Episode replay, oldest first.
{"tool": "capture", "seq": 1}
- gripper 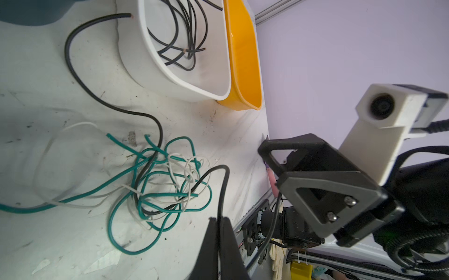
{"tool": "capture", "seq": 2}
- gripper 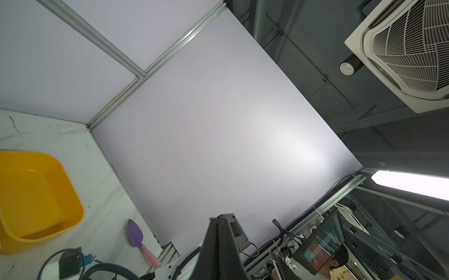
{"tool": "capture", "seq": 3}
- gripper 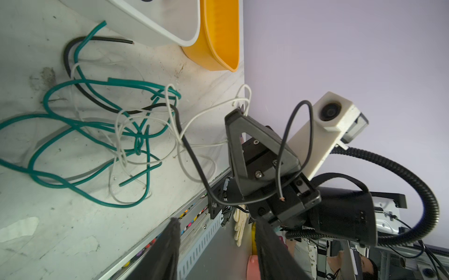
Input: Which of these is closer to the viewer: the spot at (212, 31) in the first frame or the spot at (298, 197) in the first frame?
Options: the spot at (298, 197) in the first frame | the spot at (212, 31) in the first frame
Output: the spot at (298, 197) in the first frame
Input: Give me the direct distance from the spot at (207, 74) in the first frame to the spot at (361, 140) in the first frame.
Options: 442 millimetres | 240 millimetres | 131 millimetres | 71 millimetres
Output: 240 millimetres
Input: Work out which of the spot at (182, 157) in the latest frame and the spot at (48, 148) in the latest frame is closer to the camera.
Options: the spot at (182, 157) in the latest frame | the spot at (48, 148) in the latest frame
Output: the spot at (48, 148) in the latest frame
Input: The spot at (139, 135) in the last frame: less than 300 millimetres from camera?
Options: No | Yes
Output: Yes
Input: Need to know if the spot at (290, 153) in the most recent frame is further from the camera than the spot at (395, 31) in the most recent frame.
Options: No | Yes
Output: No
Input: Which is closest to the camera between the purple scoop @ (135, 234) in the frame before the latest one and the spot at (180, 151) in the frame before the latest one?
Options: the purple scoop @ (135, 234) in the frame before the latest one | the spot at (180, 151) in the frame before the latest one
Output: the purple scoop @ (135, 234) in the frame before the latest one
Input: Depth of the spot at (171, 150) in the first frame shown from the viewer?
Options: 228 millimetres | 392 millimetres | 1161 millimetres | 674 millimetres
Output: 228 millimetres
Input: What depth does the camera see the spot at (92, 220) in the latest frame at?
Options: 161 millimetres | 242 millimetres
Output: 161 millimetres
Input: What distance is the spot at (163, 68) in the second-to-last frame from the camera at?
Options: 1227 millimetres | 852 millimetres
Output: 852 millimetres
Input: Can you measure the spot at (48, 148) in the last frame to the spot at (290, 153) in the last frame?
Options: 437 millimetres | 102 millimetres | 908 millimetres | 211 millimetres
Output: 211 millimetres
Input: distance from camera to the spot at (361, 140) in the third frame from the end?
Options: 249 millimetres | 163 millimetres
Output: 163 millimetres
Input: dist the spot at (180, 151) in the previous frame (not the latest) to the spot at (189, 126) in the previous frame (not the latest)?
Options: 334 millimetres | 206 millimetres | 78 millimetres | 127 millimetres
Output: 127 millimetres
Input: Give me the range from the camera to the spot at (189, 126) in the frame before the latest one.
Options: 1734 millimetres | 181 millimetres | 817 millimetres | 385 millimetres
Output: 817 millimetres
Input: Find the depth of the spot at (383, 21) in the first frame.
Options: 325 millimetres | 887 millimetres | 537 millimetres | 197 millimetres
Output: 537 millimetres
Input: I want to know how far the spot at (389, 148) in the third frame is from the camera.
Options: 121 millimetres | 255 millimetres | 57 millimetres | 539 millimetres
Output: 539 millimetres
